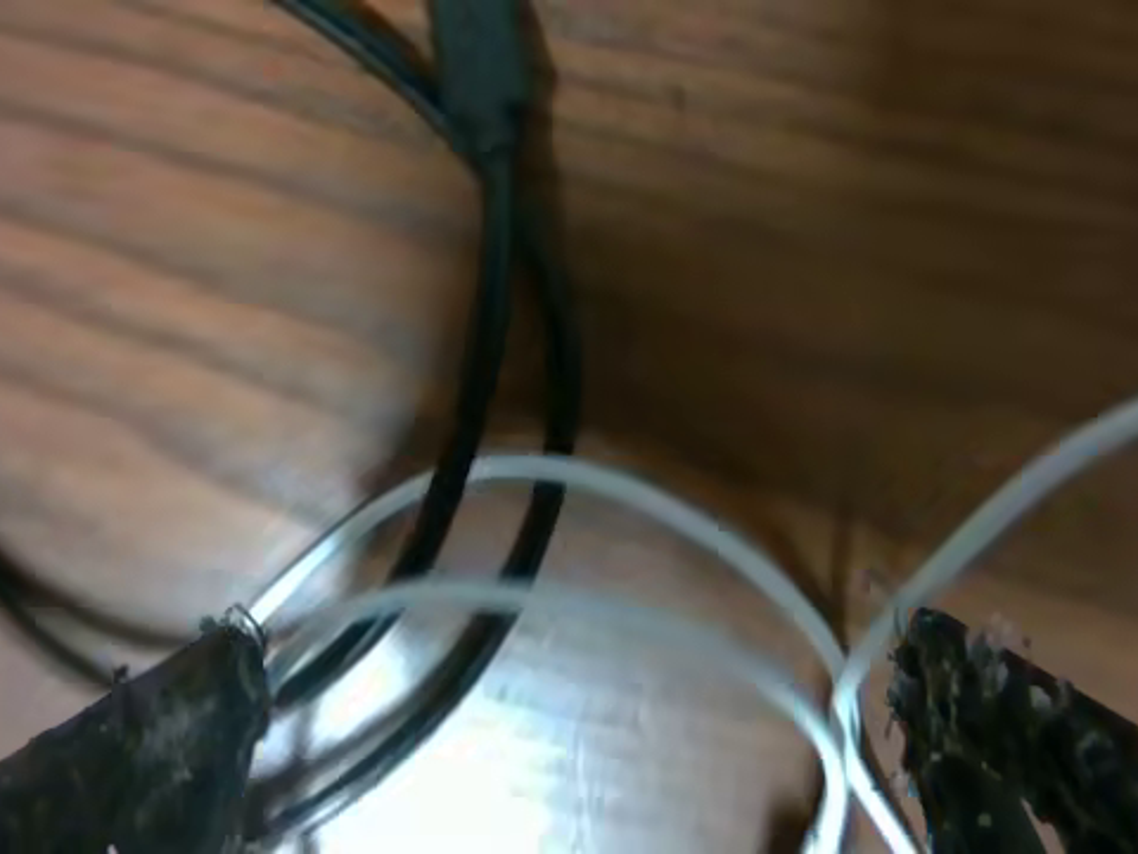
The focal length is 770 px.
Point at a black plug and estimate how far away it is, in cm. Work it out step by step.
Pixel: (484, 69)
Endpoints: (441, 84), (533, 70)
Size in the image = sqrt((533 - 441)^2 + (84 - 70)^2) = 93 px
True size: about 1.4 cm
Distance = focal length * true size / size in the image = 770 * 1.4 / 93 = 11.6 cm
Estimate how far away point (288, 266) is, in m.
0.122
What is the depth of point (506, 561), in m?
0.125
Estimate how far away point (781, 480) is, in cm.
12.0
